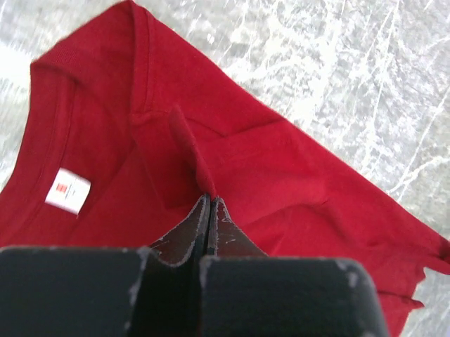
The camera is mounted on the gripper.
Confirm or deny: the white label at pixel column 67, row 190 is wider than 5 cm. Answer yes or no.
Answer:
No
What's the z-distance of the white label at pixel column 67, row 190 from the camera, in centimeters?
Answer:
20.8 cm
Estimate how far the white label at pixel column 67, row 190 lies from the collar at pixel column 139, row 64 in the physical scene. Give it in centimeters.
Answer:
11.1 cm
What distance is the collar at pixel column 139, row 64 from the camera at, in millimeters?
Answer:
211 mm
